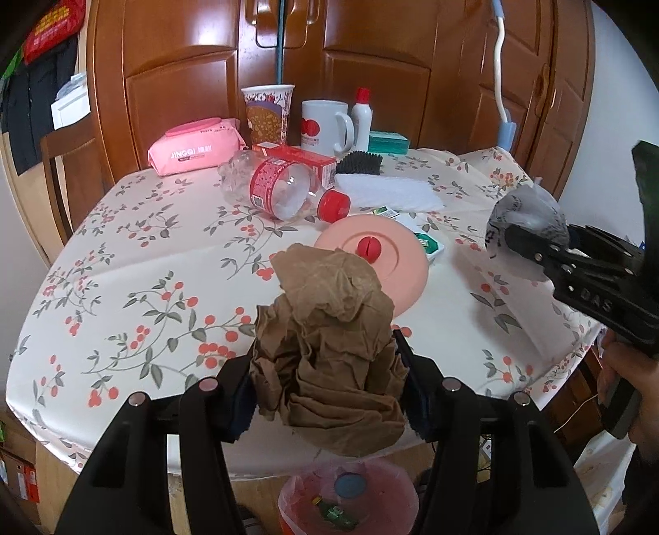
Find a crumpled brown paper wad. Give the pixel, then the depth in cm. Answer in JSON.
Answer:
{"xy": [330, 350], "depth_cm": 7.6}

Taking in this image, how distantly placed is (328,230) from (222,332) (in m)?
0.12

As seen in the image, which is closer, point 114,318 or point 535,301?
point 114,318

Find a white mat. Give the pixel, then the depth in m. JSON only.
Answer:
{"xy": [387, 194], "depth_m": 0.285}

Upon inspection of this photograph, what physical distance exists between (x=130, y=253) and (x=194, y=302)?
0.409 feet

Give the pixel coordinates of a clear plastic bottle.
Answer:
[280,189]

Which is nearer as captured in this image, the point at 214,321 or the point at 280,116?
the point at 214,321

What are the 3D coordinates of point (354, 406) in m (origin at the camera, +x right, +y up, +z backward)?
(0.009, -0.043, -0.075)

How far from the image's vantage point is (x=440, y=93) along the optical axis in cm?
42.1

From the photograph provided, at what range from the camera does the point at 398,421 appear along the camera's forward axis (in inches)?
2.84

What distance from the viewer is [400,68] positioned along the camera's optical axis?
37.6 centimetres

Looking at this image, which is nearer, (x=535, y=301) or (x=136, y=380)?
(x=136, y=380)

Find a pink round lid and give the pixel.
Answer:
[373, 259]

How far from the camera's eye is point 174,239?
23.7cm

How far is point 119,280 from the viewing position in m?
0.19

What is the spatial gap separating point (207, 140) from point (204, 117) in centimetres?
10.0

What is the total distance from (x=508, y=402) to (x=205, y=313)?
191mm

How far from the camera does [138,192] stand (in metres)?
0.32

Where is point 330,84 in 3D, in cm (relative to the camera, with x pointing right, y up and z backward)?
(0.8, 36.1, -38.6)

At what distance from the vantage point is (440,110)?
0.45 metres

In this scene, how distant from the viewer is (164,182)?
345 millimetres

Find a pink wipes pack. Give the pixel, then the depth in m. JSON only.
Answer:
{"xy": [198, 146], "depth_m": 0.338}

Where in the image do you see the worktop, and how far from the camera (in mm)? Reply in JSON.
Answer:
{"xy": [124, 288], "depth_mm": 184}
